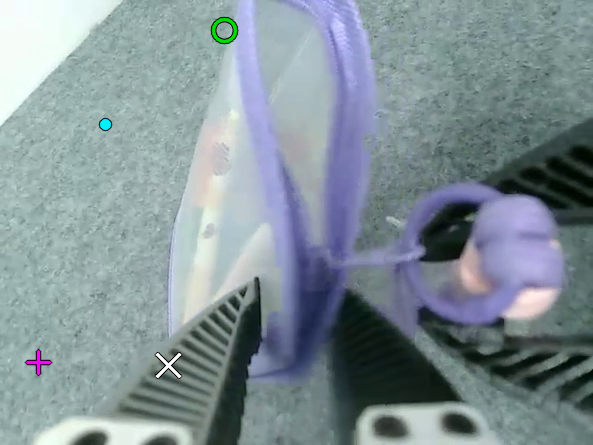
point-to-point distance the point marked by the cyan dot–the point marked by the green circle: 0.135 m
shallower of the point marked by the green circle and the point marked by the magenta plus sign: the point marked by the magenta plus sign
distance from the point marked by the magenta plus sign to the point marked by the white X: 0.266 m
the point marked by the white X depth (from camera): 0.090 m
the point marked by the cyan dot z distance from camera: 0.368 m
